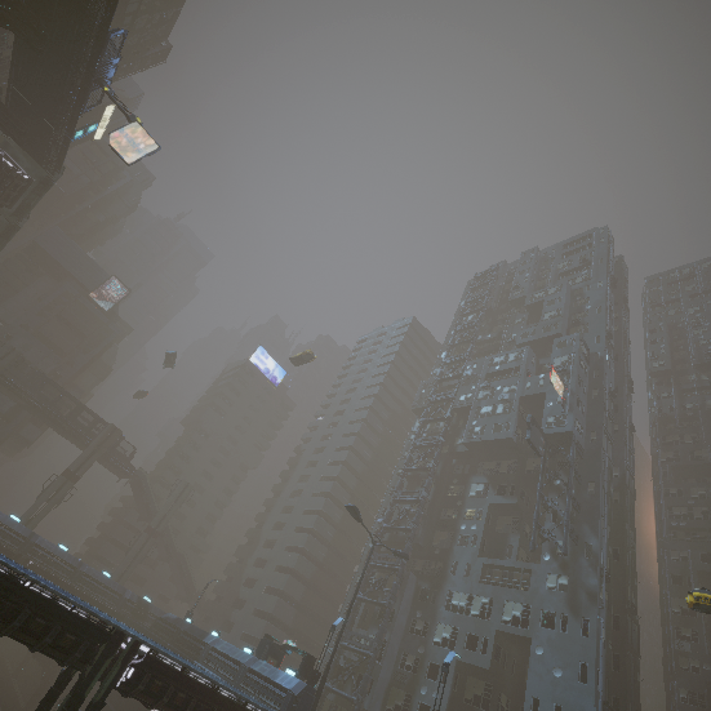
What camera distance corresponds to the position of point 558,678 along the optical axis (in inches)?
1172

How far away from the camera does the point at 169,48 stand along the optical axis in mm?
64860

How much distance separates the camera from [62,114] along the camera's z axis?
1308 inches

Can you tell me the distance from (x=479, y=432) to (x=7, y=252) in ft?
297

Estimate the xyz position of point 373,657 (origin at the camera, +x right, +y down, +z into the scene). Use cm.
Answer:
(156, 2736, 3655)

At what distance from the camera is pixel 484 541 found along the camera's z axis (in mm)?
42198

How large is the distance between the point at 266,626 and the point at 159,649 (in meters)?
40.5

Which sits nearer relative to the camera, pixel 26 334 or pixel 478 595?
pixel 478 595

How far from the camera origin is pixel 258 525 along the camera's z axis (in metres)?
69.4

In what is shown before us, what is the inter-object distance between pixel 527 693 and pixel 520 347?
4017 centimetres

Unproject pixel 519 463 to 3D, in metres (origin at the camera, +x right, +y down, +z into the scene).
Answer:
(17.72, 11.94, 45.63)

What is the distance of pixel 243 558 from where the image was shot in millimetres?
64461

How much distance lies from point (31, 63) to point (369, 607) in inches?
2281

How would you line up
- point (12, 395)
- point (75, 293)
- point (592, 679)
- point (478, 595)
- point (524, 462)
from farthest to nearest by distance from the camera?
point (75, 293) > point (12, 395) > point (524, 462) > point (478, 595) > point (592, 679)

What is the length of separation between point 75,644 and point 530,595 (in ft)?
110

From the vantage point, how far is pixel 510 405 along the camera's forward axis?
160 feet

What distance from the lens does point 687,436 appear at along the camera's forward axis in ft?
206

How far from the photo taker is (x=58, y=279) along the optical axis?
243 ft

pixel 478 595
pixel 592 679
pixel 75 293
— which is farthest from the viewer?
pixel 75 293

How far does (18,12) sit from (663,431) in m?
86.5

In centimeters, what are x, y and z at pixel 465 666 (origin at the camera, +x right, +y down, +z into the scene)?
(933, 2676, 3511)

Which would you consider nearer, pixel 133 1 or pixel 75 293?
pixel 133 1

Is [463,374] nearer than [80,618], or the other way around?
[80,618]
